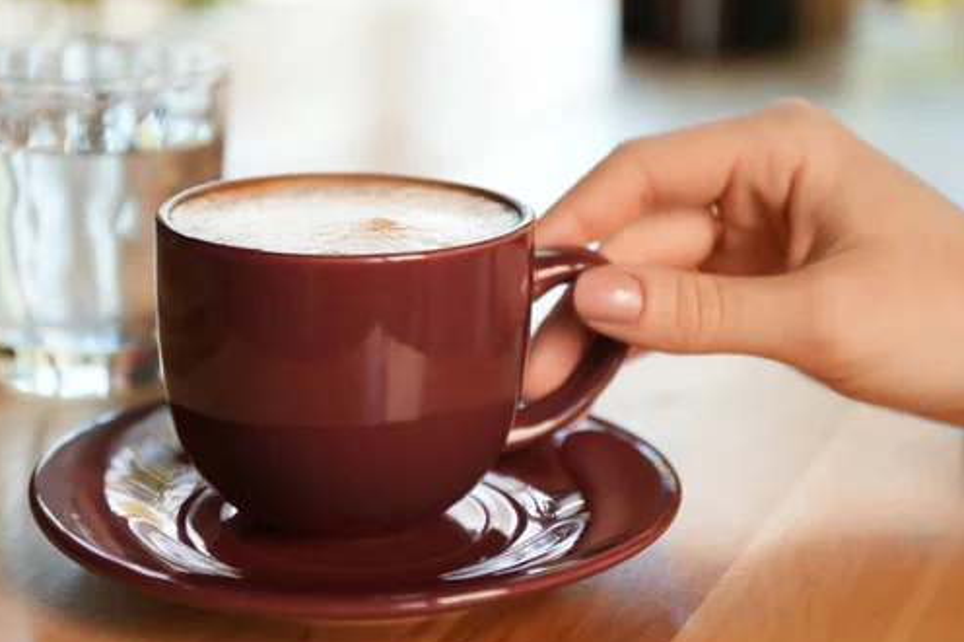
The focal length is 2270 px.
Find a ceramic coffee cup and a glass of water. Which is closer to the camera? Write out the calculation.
Ceramic coffee cup: pixel (358, 366), depth ~ 48.8 cm
Glass of water: pixel (70, 197), depth ~ 62.5 cm
Compare the depths: 48.8 < 62.5
Answer: ceramic coffee cup
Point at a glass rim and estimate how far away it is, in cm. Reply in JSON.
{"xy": [117, 82], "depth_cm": 62.7}
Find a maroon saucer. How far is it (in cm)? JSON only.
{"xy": [379, 576], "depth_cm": 48.9}
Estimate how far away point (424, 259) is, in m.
0.49
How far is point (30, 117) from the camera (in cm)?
62.6
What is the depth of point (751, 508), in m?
0.56
